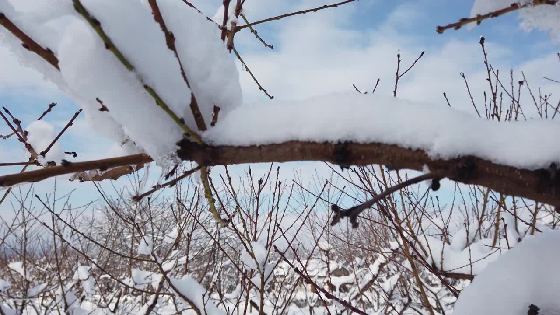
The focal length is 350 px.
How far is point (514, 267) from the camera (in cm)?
61.3
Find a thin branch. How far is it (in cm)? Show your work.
Pixel: (376, 199)
Endpoints: (330, 223), (441, 173)
Apparent span = sqrt((441 - 330)^2 + (223 - 173)^2) = 122 px
Actual span ≈ 15.9 cm
Depth = focal length * actual span / apparent span = 350 * 15.9 / 122 = 45.6 cm
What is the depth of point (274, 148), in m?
0.523
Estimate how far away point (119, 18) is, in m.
0.500
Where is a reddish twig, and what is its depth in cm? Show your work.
Pixel: (166, 183)
Endpoints: (133, 199), (201, 166)
Apparent span = sqrt((201 - 133)^2 + (199 - 166)^2) = 76 px
Actual span ≈ 12.4 cm
Depth = focal length * actual span / apparent span = 350 * 12.4 / 76 = 57.1 cm
